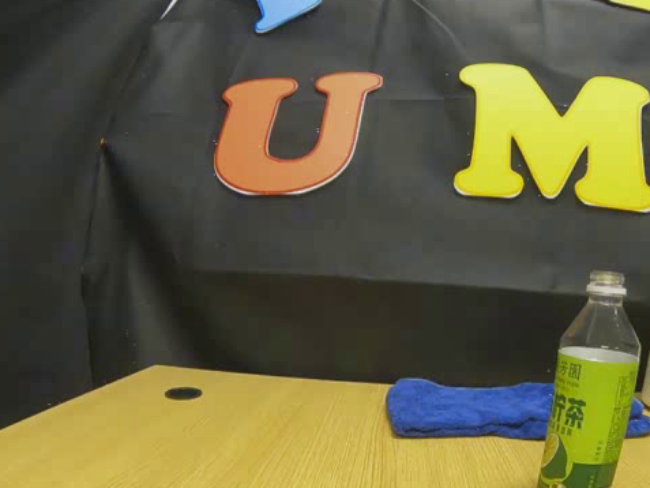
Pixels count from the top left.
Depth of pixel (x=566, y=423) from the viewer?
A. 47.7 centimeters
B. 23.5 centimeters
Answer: B
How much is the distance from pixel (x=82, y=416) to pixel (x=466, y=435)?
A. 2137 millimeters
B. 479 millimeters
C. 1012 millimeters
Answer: B
